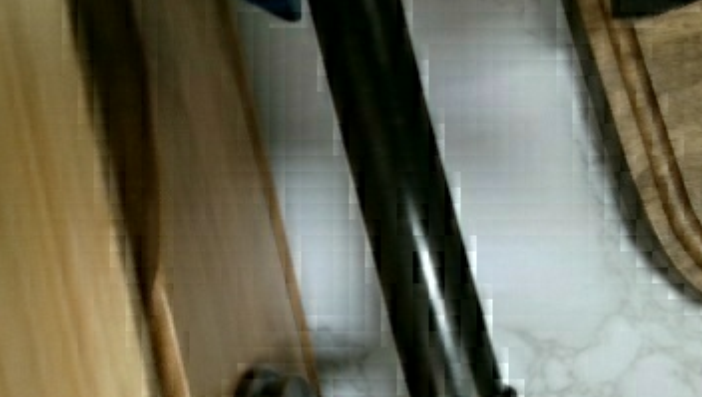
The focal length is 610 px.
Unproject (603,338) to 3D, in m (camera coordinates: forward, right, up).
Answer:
(0.218, 0.088, -0.048)

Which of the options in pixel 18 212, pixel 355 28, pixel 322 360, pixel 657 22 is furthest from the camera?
pixel 322 360

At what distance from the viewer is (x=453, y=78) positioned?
224 mm

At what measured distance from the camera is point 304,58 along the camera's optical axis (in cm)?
22.7

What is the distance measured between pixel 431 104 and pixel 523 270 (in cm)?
6.8

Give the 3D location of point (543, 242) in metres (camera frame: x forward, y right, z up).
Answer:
(0.220, 0.068, -0.015)

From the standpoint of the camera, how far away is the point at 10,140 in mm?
103

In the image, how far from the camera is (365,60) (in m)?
0.126

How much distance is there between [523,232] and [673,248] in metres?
0.046

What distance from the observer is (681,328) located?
0.215 m

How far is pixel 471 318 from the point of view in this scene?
13.0 centimetres

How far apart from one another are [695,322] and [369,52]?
0.528 feet

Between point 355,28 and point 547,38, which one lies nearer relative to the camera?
point 355,28

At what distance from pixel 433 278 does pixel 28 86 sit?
84 millimetres

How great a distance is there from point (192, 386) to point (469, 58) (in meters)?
0.156

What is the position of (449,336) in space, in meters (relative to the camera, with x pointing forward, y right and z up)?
(0.128, 0.020, -0.028)

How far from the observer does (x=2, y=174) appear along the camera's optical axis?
103 mm

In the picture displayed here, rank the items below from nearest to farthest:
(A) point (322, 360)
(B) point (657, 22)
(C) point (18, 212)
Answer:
(C) point (18, 212), (B) point (657, 22), (A) point (322, 360)

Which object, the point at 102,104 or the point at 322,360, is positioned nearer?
the point at 102,104

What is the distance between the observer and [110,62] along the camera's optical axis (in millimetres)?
111

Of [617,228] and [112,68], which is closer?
[112,68]

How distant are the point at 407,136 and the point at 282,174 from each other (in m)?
0.106

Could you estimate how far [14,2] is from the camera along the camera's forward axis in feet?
0.337
